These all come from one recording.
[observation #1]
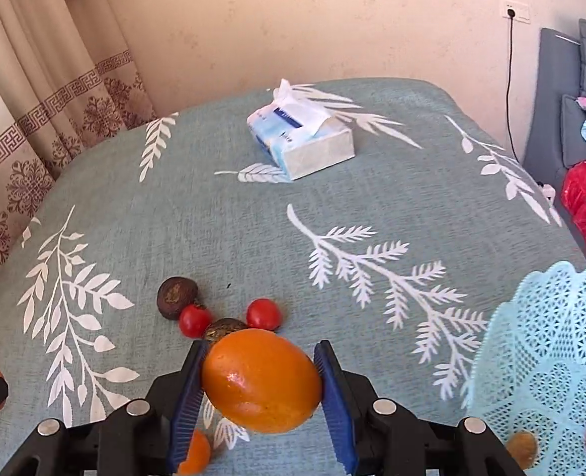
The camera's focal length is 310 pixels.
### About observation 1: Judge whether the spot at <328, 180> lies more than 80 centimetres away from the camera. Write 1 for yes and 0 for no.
0

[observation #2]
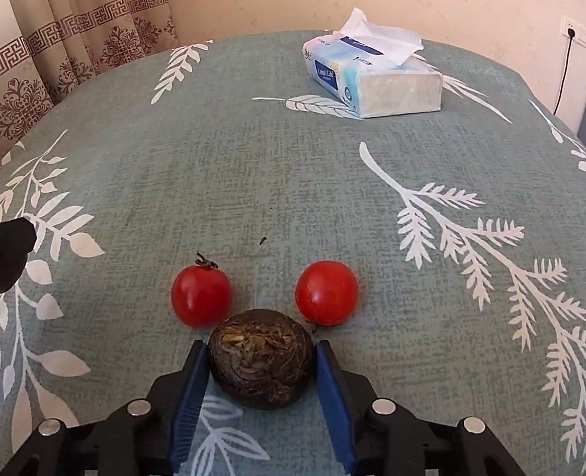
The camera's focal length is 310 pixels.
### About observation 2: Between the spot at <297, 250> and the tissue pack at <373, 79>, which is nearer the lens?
The spot at <297, 250>.

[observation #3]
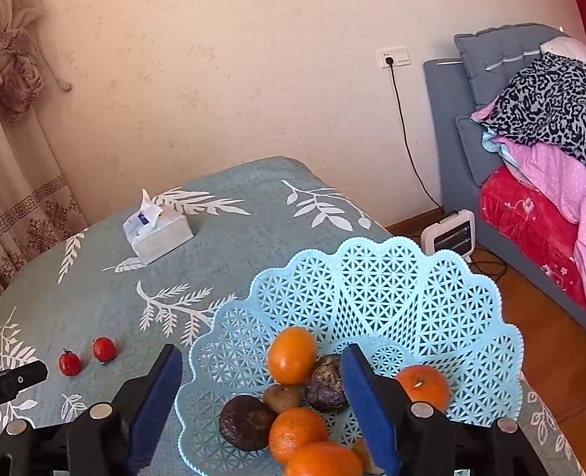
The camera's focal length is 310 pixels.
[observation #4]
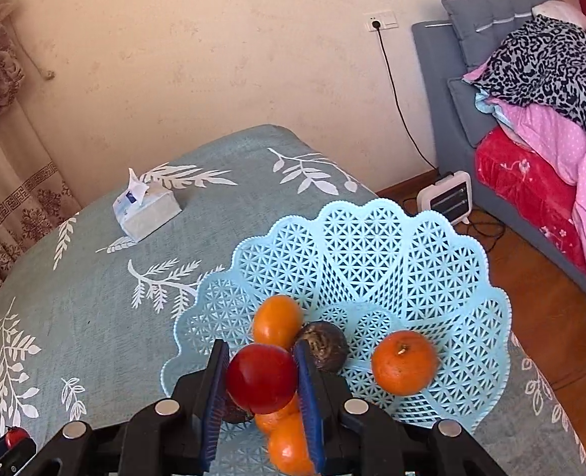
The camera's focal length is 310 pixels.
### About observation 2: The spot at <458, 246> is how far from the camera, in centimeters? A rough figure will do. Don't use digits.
Sixteen centimetres.

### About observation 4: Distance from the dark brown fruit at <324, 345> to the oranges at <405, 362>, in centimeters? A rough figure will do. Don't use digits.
Five centimetres.

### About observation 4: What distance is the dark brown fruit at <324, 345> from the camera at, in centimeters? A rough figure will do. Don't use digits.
Eighteen centimetres.

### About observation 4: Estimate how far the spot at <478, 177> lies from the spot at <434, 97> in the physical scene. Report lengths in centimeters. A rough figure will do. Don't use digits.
Forty-three centimetres.

